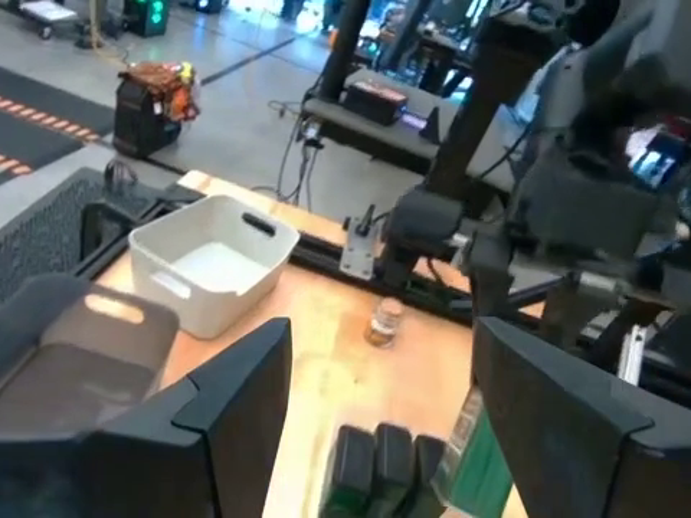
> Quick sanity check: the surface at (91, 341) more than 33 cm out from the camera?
yes
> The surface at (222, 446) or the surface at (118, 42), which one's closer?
Looks like the surface at (222, 446).
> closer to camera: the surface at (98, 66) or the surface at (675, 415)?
Looks like the surface at (675, 415).
